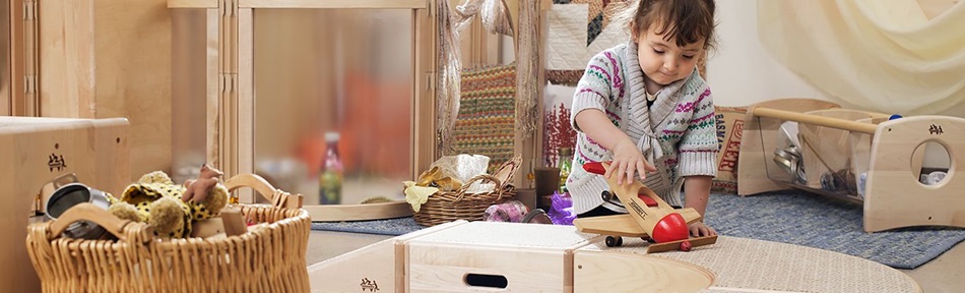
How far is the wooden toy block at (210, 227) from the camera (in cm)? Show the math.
Edge pixels: (191, 234), (223, 225)
Physical span ≈ 3.5 cm
Span in the image = √((223 - 191)² + (234 - 225)²) = 33 px
Focal length ≈ 1120 px
Depth = focal length · physical span / span in the image = 1120 · 3.5 / 33 = 118.8 cm
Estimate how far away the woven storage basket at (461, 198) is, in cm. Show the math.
Edge pixels: (413, 214), (518, 169)
Physical span ≈ 35.6 cm
Span in the image = √((518 - 413)² + (214 - 169)²) = 114 px
Depth = focal length · physical span / span in the image = 1120 · 35.6 / 114 = 349.8 cm
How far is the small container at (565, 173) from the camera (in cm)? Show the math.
Edge pixels: (566, 147), (564, 192)
Physical span ≈ 16.8 cm
Span in the image = √((566 - 564)² + (192 - 147)²) = 45 px
Depth = focal length · physical span / span in the image = 1120 · 16.8 / 45 = 418.1 cm
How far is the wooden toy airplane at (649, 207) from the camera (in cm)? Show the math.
Edge pixels: (582, 167), (716, 239)
Physical span ≈ 25.0 cm
Span in the image = √((716 - 582)² + (239 - 167)²) = 152 px
Depth = focal length · physical span / span in the image = 1120 · 25.0 / 152 = 184.2 cm
